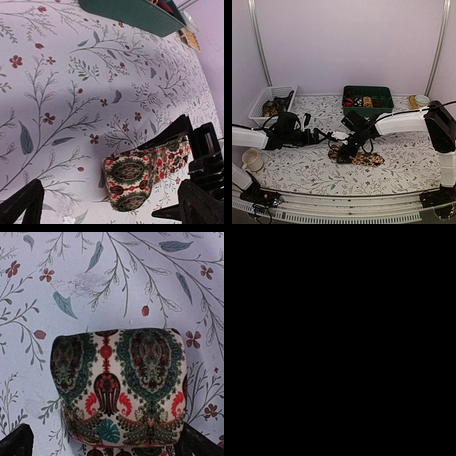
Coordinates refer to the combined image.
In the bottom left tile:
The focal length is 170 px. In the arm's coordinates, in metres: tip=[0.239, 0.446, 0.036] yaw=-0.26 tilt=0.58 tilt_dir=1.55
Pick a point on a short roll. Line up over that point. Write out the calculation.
Short roll: pixel (119, 379)
Going straight down, the gripper lands at: (102, 433)
Gap right in the picture ≈ 0.012 m
Gap up in the picture ≈ 0.035 m
Picture right, in the arm's axes = (cos(yaw), sin(yaw)) = (cos(-0.26), sin(-0.26)) = (0.966, -0.257)
Picture up, in the arm's axes = (-sin(yaw), cos(yaw)) = (0.257, 0.966)
Move = gap right × picture right + gap up × picture up = 0.012 × (0.966, -0.257) + 0.035 × (0.257, 0.966) = (0.021, 0.031) m
Goal = tip + move = (0.239, 0.446) + (0.021, 0.031) = (0.260, 0.477) m
Length of the move = √(0.021² + 0.031²) = 0.037 m
Lined up already (within 0.02 m)? 0.037 ≥ 0.02, so no
